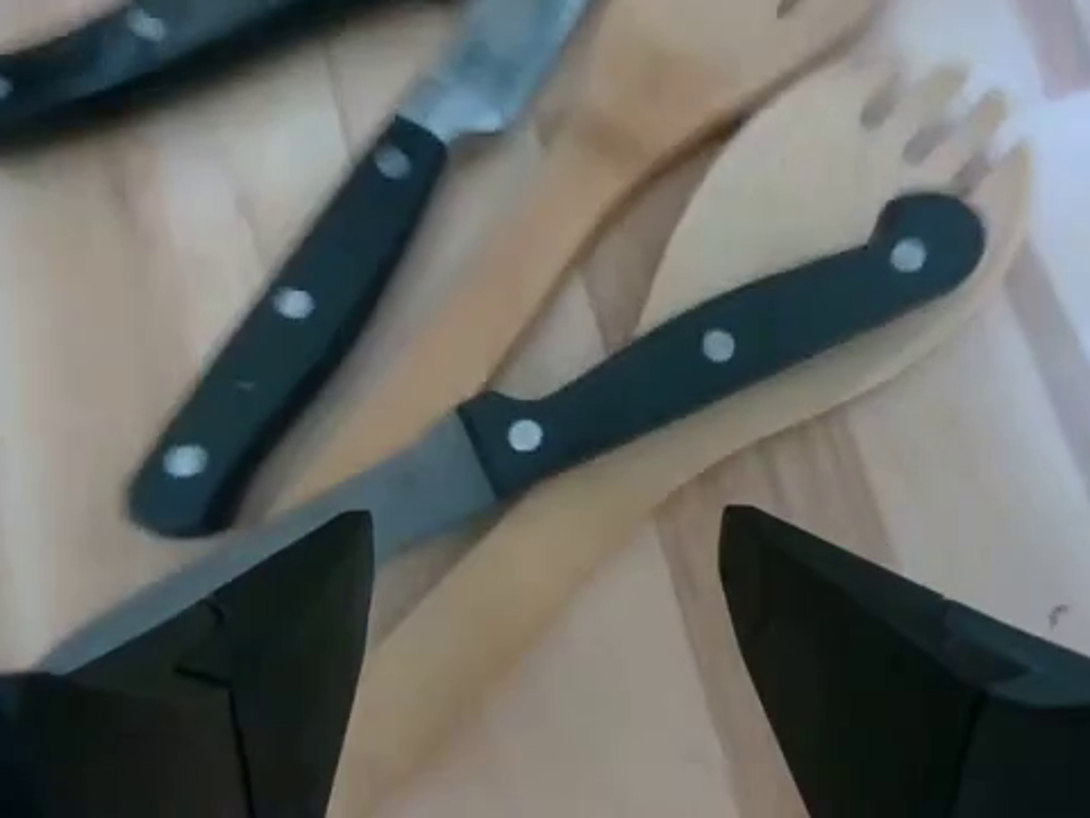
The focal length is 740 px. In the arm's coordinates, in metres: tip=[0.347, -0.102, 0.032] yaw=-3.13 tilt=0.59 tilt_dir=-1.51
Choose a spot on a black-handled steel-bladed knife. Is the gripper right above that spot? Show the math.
Black-handled steel-bladed knife: pixel (502, 441)
Going straight down, the gripper lands at: (548, 560)
Gap right in the picture ≈ -0.009 m
Gap up in the picture ≈ 0.022 m
Picture right, in the arm's axes = (cos(yaw), sin(yaw)) = (cos(-3.13), sin(-3.13)) = (-1.000, -0.012)
Picture up, in the arm's axes = (-sin(yaw), cos(yaw)) = (0.012, -1.000)
Move = gap right · picture right + gap up · picture up = -0.009 · (-1.000, -0.012) + 0.022 · (0.012, -1.000) = (0.009, -0.022) m
Target = tip + move = (0.347, -0.102) + (0.009, -0.022) = (0.356, -0.124) m
Length of the move = √(0.009² + (-0.022)²) = 0.024 m
Lined up (within 0.02 m)? 0.024 ≥ 0.02, so no
